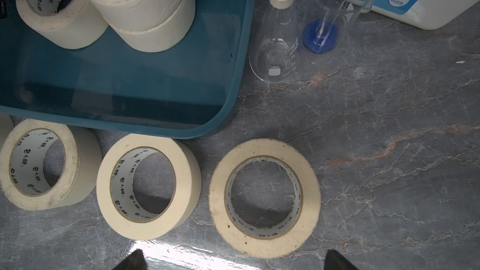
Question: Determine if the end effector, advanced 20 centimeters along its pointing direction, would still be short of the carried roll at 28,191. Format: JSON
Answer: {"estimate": false}

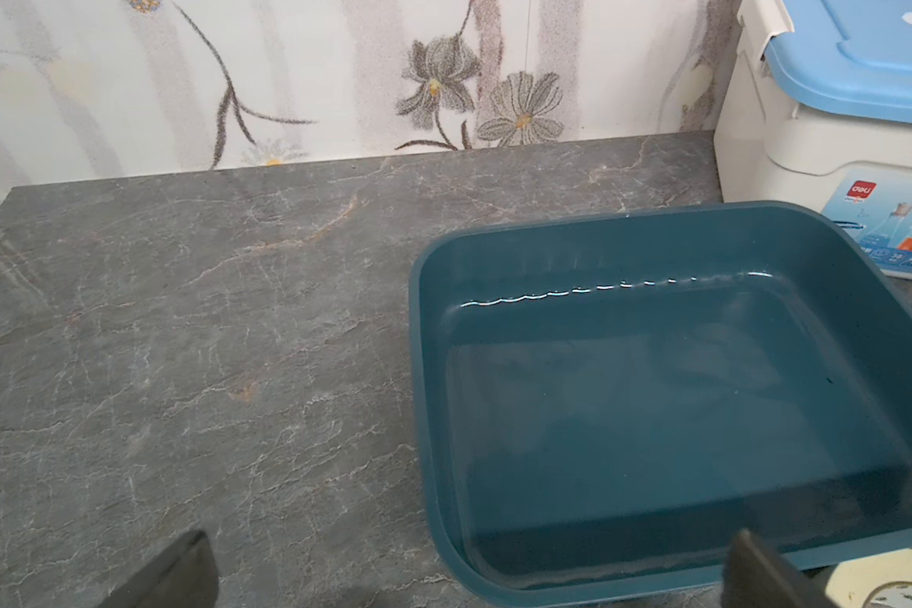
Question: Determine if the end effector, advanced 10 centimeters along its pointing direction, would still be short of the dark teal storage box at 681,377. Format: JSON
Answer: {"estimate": true}

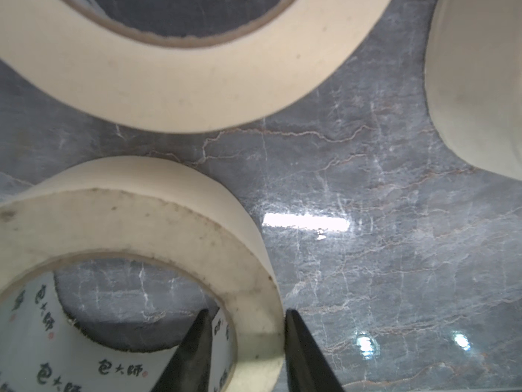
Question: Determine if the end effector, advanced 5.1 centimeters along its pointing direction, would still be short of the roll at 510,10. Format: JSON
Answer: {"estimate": false}

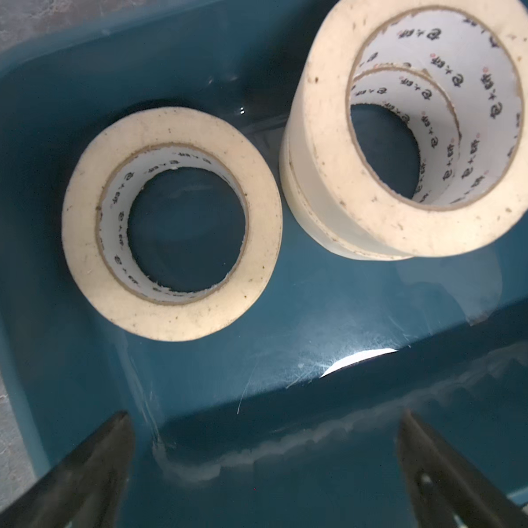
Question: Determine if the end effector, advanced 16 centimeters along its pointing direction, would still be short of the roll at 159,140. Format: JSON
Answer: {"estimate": false}

